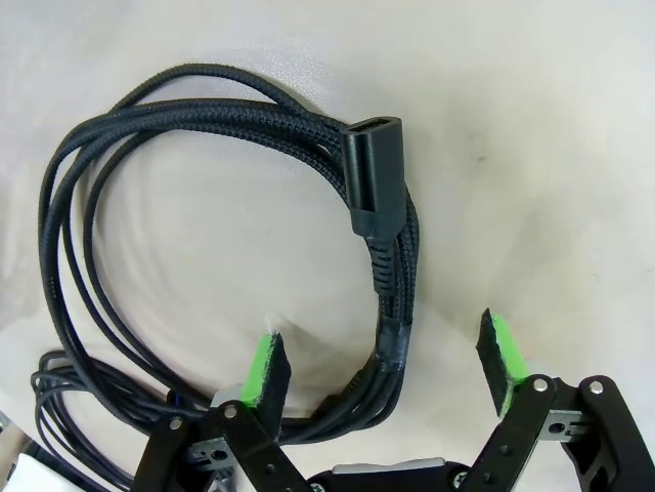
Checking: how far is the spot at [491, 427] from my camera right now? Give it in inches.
6.7 inches.

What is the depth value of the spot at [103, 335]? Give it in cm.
17.4 centimeters.

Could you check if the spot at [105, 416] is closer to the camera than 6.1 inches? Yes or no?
No.

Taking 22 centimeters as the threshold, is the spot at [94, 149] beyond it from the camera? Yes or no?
No.

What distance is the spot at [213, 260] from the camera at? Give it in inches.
5.7 inches.

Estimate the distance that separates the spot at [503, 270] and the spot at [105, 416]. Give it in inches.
10.2 inches.

